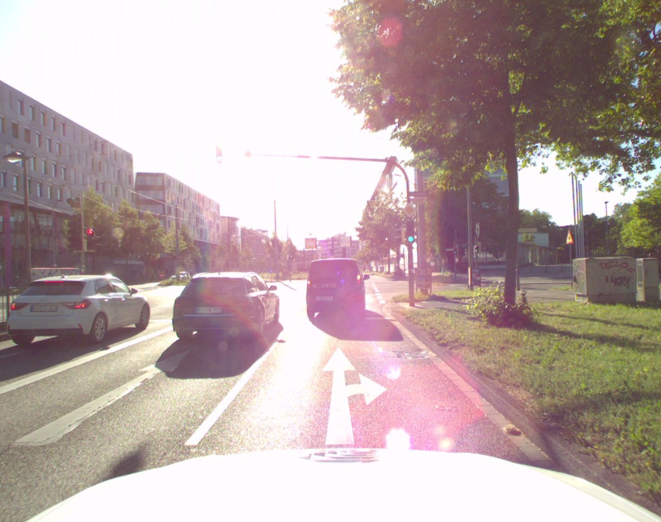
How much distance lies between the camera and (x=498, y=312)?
1062cm

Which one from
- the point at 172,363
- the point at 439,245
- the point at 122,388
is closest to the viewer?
the point at 122,388

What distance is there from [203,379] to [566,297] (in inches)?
606

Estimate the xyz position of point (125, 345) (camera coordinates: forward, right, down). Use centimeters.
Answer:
(965, -407, 167)

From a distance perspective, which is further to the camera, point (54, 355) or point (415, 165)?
point (415, 165)

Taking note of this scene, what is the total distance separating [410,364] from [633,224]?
3056 inches

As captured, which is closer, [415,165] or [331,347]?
[331,347]

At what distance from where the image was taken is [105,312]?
10.4 m

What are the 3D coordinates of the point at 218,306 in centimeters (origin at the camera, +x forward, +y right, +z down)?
(908, -209, 84)

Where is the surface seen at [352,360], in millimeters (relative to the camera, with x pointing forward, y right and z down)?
(7738, 361, 1572)

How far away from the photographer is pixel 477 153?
1178 centimetres

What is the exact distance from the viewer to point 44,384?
6527 millimetres

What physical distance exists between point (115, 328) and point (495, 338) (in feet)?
26.6

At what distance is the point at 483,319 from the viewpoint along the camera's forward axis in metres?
11.1

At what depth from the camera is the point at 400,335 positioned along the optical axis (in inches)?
423

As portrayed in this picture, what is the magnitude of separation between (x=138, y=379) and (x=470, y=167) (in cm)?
989

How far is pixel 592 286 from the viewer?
47.8ft

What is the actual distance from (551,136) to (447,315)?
5743 mm

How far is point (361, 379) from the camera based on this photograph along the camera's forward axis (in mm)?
6559

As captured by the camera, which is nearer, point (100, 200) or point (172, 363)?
point (172, 363)

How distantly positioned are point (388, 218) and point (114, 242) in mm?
38224

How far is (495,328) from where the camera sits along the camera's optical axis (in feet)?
31.7

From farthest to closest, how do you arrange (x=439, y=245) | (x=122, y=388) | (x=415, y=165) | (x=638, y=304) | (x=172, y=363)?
(x=439, y=245)
(x=638, y=304)
(x=415, y=165)
(x=172, y=363)
(x=122, y=388)
